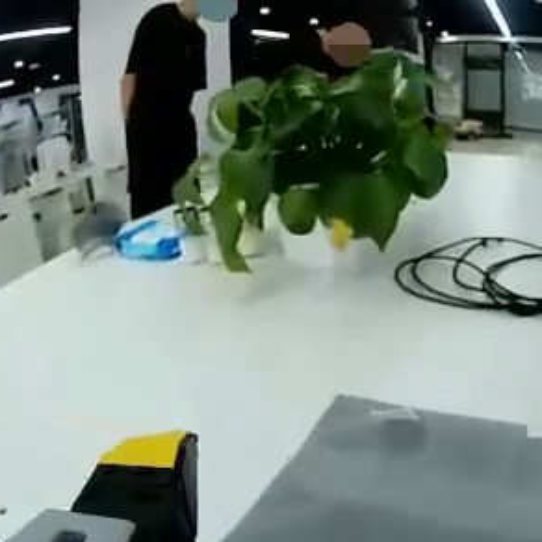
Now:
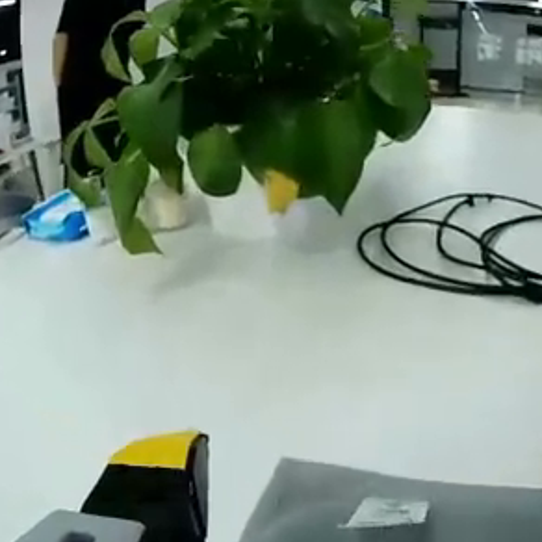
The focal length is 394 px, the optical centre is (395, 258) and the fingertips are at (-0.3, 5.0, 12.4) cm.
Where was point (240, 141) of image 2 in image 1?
[317, 197]
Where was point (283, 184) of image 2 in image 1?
[342, 228]
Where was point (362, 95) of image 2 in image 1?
[399, 168]
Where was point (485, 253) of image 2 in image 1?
[487, 281]
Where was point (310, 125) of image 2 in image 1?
[362, 187]
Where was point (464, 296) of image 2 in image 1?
[468, 310]
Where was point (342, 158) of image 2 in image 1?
[384, 212]
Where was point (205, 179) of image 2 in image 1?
[291, 222]
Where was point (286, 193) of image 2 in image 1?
[344, 235]
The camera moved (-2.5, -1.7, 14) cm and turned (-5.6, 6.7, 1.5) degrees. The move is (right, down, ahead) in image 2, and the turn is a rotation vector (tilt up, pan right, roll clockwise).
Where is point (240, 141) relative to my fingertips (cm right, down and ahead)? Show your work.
Same point in image 1: (317, 197)
Lens distortion: too large to triangulate
Depth by eye ≈ 28.7 cm
Right of the camera ≈ -12.3 cm
Down from the camera ≈ -9.2 cm
Offset = (right, down, depth) - fingertips = (-12.3, -9.2, 28.7) - (-0.3, 5.0, 12.4) = (-12.0, -14.2, 16.3) cm
If I closed now, would that point be between the fingertips? no
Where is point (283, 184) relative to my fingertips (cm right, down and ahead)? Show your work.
Same point in image 1: (342, 228)
Lens distortion: small
With the camera's turn undone = (342, 228) rotated by (5.6, -6.7, -1.5) degrees = (292, 190)
Parallax in x = 292 - 283 = 9 px, too small to triangulate
Depth by eye ≈ 32.3 cm
Right of the camera ≈ -9.6 cm
Down from the camera ≈ -6.3 cm
Offset = (right, down, depth) - fingertips = (-9.6, -6.3, 32.3) - (-0.3, 5.0, 12.4) = (-9.3, -11.3, 19.9) cm
If I closed now, would that point be between the fingertips? no
